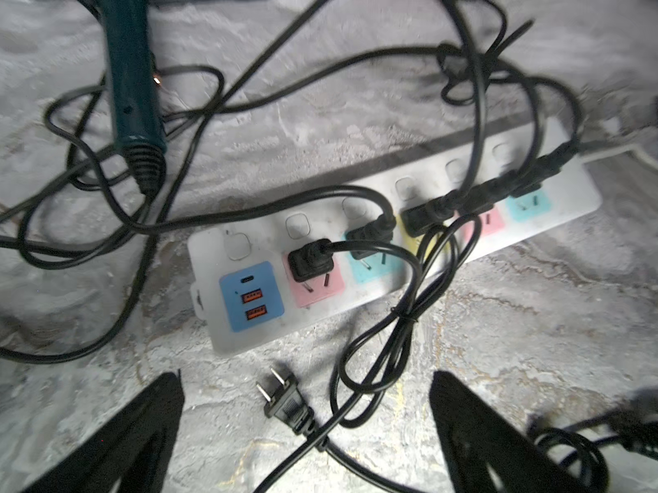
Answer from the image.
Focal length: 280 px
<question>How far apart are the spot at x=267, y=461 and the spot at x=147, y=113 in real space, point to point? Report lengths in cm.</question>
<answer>23.2 cm</answer>
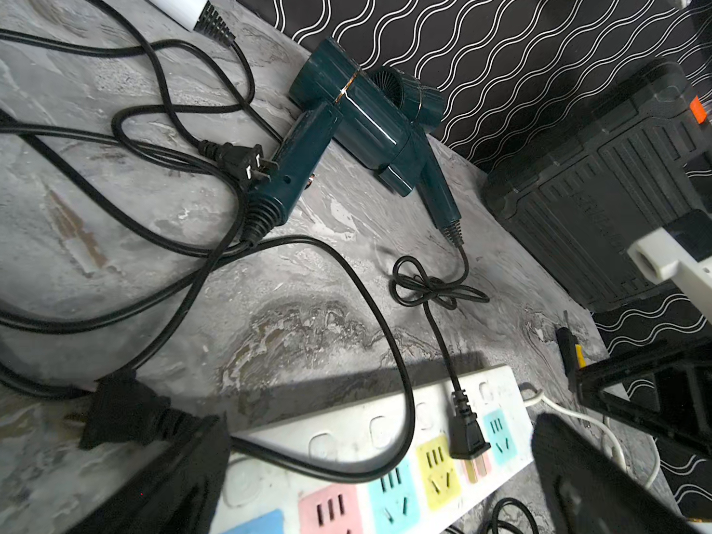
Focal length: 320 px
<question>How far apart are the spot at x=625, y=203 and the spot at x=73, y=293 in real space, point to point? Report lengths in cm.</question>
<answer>61.7 cm</answer>
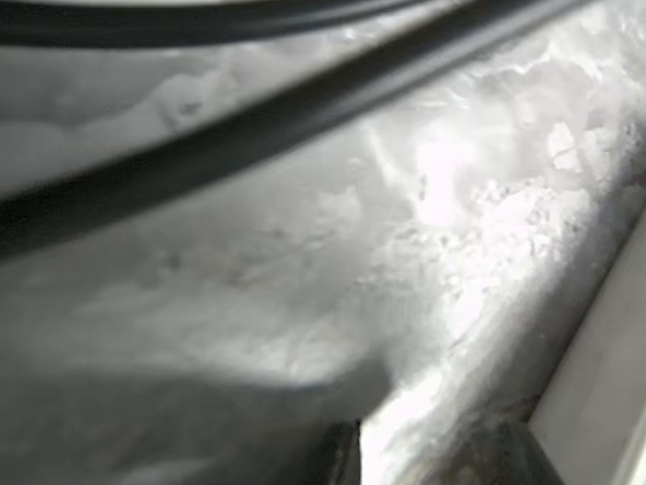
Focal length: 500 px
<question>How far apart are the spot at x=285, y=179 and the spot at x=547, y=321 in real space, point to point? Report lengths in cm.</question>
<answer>8.0 cm</answer>
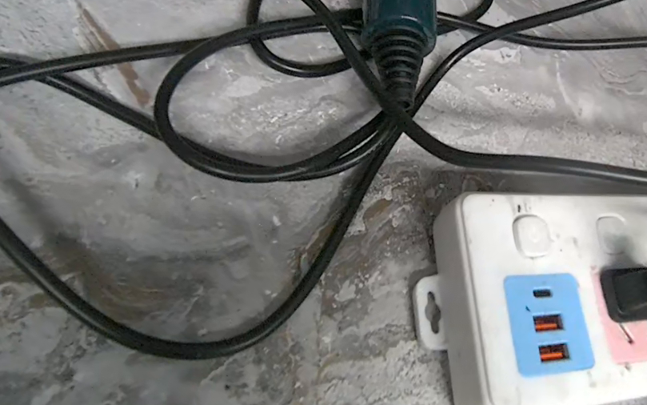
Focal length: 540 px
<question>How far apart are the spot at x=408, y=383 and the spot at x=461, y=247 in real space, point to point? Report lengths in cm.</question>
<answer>5.2 cm</answer>
